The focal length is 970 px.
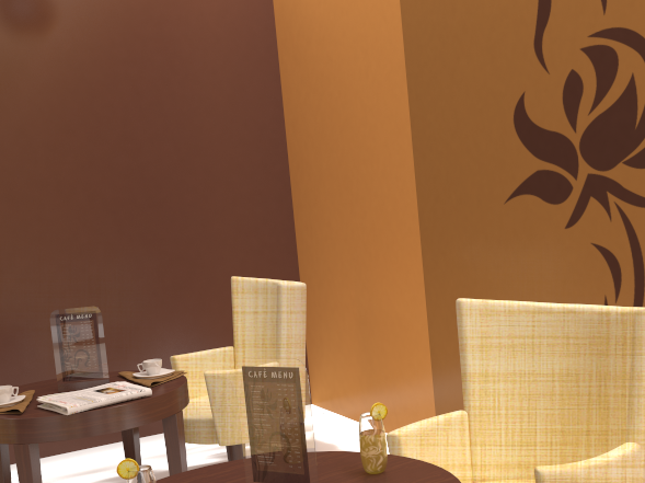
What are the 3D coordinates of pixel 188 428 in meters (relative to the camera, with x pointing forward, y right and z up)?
(4.23, -0.58, -0.82)

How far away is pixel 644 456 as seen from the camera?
245 cm

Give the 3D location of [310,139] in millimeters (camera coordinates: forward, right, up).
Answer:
(5582, -68, 582)

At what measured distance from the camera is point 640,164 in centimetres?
318

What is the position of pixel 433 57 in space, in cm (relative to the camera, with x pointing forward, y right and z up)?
(429, 49, 81)

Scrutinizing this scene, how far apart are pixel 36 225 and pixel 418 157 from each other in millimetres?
2153

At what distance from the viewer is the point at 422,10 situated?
433 cm

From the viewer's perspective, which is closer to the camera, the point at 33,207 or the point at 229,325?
the point at 33,207

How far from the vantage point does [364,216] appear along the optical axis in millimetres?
5060

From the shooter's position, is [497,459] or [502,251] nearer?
[497,459]

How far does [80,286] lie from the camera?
5379 mm

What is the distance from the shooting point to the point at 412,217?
4.60 meters

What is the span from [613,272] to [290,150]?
2.87 m

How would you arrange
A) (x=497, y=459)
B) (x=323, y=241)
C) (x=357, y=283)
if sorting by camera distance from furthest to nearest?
1. (x=323, y=241)
2. (x=357, y=283)
3. (x=497, y=459)

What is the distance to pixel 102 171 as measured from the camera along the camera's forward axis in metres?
5.43

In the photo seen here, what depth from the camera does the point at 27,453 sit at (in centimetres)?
350

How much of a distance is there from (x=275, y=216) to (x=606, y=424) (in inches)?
134

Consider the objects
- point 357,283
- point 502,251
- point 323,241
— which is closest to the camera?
point 502,251

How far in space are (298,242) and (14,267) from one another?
165 centimetres

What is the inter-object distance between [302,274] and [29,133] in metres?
1.77

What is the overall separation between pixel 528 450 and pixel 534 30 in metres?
1.59

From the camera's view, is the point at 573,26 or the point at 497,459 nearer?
the point at 497,459

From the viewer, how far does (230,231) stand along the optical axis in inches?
227
